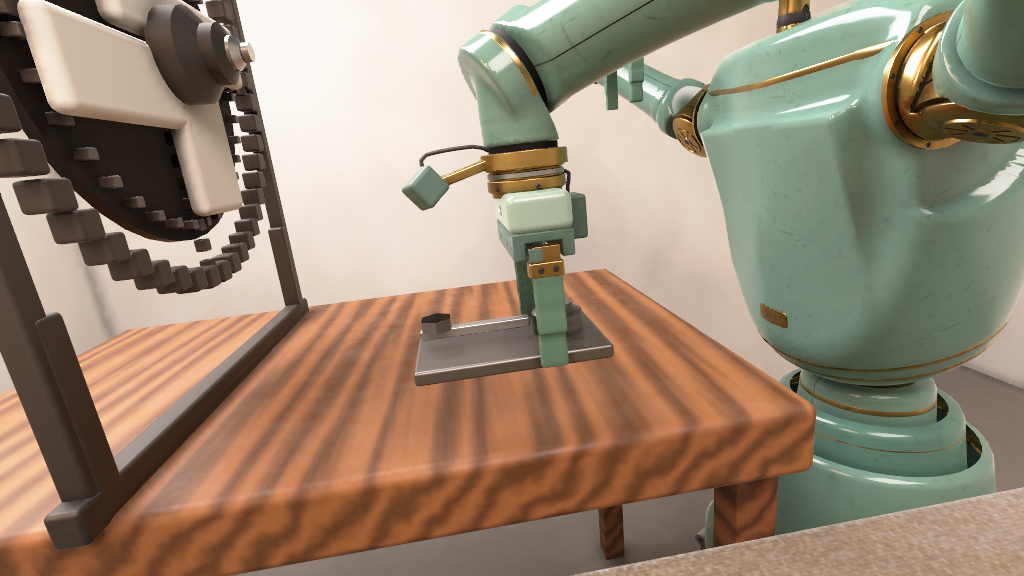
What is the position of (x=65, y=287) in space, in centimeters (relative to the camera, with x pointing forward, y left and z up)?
(137.9, 129.4, 0.1)

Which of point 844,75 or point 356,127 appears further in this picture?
point 356,127

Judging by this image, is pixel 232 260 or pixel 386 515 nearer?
pixel 386 515

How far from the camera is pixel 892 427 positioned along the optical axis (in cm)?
67.2

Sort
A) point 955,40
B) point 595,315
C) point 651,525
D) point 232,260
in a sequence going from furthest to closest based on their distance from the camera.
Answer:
point 651,525
point 595,315
point 232,260
point 955,40

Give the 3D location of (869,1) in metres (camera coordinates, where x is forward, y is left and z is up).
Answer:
(0.484, -0.364, 0.291)

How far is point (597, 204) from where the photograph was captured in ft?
5.357

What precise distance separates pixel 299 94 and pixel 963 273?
5.109 ft

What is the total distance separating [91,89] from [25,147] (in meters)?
0.092

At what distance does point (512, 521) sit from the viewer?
454 mm

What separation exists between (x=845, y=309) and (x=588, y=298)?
15.63 inches

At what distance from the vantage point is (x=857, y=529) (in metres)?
0.320

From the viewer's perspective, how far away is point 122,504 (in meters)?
0.421

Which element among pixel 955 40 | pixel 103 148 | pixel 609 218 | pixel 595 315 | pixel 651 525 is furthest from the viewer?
pixel 609 218

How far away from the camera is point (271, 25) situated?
1.376 metres

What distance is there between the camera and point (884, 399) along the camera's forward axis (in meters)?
0.682

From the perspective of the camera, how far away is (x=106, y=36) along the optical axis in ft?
1.506

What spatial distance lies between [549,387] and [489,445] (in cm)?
12.6

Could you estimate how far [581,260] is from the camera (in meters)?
1.675

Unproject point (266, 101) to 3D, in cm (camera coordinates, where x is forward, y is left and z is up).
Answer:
(142.3, 73.4, 55.7)

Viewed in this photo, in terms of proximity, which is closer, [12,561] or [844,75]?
[12,561]

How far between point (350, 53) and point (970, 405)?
7.886 feet

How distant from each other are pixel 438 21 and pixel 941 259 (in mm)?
1381
